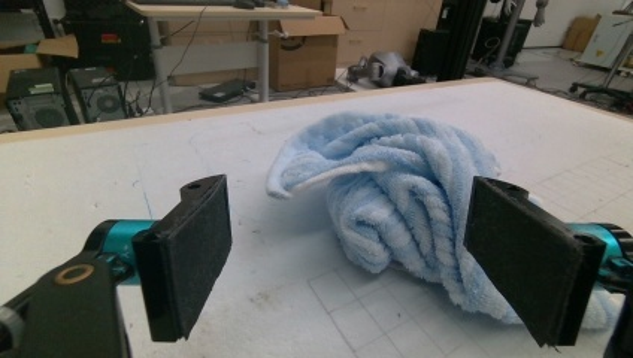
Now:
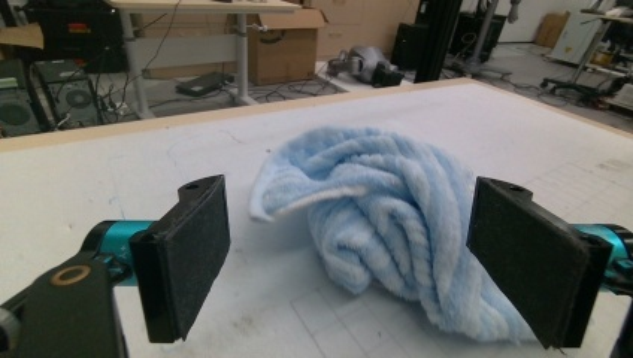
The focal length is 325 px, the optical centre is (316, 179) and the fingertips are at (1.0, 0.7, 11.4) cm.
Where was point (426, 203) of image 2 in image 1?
[448, 179]
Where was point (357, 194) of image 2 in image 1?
[376, 170]
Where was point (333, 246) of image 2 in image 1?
[352, 221]
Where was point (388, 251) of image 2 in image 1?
[409, 229]
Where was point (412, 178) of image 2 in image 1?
[434, 154]
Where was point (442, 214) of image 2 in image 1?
[465, 189]
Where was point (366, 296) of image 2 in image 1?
[385, 277]
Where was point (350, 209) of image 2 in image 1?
[369, 187]
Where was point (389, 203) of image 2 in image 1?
[409, 179]
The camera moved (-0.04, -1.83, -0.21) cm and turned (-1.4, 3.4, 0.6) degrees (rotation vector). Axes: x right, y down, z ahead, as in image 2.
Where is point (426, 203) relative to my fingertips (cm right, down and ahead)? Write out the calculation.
In image 1: (448, 179)
Lens distortion: small
Corrected for the turn = (448, 179) rotated by (1.4, -3.4, -0.6) degrees = (426, 170)
Shift in y = 170 - 203 = -33 px
Pixels from centre = 170 - 179 = -9 px
Depth = (focal length · move down - pixels from centre · move ahead) / shift = (325 · (-1.83) - (-9) · (-0.21)) / (-33) = (-594.75 - 1.89) / (-33) = -596.64 / (-33) = 18.1 cm
Right of the camera = (x - centre x) · depth / focal length = (426 - 316) · 18.1 / 325 = 6.1 cm
Down from the camera = (y - centre y) · depth / focal length = (203 - 179) · 18.1 / 325 = 1.3 cm
From the fingertips = (right, down, depth) - fingertips = (6.1, 1.3, 18.1) - (1.0, 0.7, 11.4) = (5.1, 0.6, 6.7) cm
Between the fingers? no
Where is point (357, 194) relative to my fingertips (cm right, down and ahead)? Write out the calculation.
In image 1: (376, 170)
Lens distortion: small
Corrected for the turn = (376, 170) rotated by (1.4, -3.4, -0.6) degrees = (356, 162)
Shift in y = 162 - 194 = -32 px
Pixels from centre = 162 - 179 = -17 px
Depth = (focal length · move down - pixels from centre · move ahead) / shift = (325 · (-1.83) - (-17) · (-0.21)) / (-32) = (-594.75 - 3.57) / (-32) = -598.32 / (-32) = 18.7 cm
Right of the camera = (x - centre x) · depth / focal length = (357 - 316) · 18.7 / 325 = 2.4 cm
Down from the camera = (y - centre y) · depth / focal length = (194 - 179) · 18.7 / 325 = 0.9 cm
From the fingertips = (right, down, depth) - fingertips = (2.4, 0.9, 18.7) - (1.0, 0.7, 11.4) = (1.4, 0.2, 7.3) cm
Between the fingers? no
